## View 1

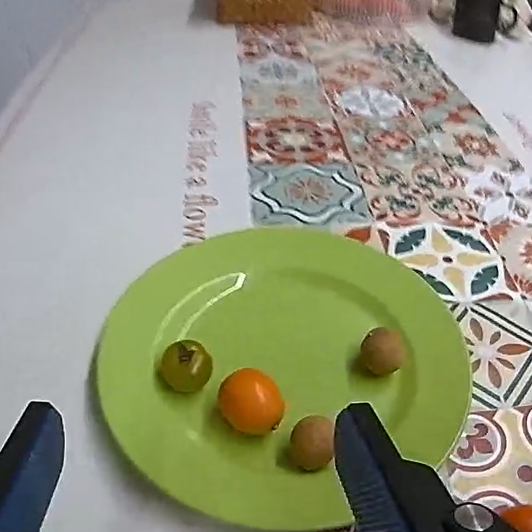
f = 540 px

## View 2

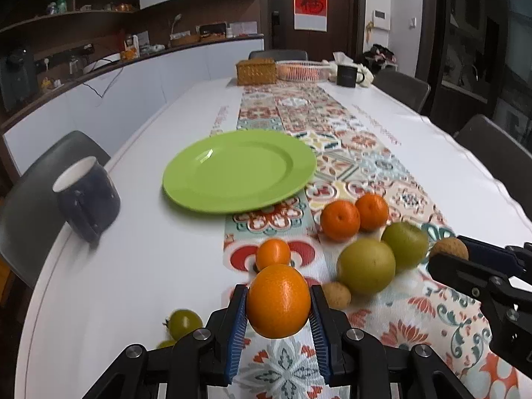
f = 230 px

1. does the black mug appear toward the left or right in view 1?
right
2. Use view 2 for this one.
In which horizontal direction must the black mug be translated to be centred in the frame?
right
